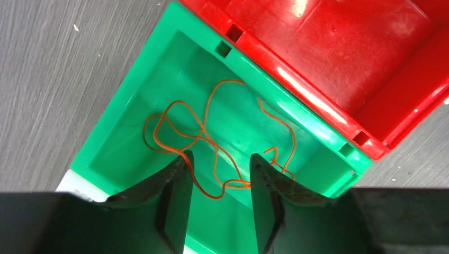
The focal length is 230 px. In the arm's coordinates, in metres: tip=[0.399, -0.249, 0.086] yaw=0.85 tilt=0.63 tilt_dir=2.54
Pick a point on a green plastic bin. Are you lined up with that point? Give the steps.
Green plastic bin: at (187, 59)
Where the gripper would land if lowered vertically: (227, 131)
Offset right in the image ≈ -0.033 m
Offset up in the image ≈ 0.063 m
Image right, in the arm's axes = (cos(yaw), sin(yaw)) = (cos(0.85), sin(0.85)) = (0.660, 0.751)
Image up, in the arm's axes = (-sin(yaw), cos(yaw)) = (-0.751, 0.660)
Move = offset right × image right + offset up × image up = -0.033 × (0.660, 0.751) + 0.063 × (-0.751, 0.660) = (-0.069, 0.017) m
New position = tip + move = (0.399, -0.249) + (-0.069, 0.017) = (0.330, -0.232) m
Distance to move = √((-0.069)² + 0.017²) = 0.071 m
Lined up (within 0.02 m)? 0.071 ≥ 0.02, so no
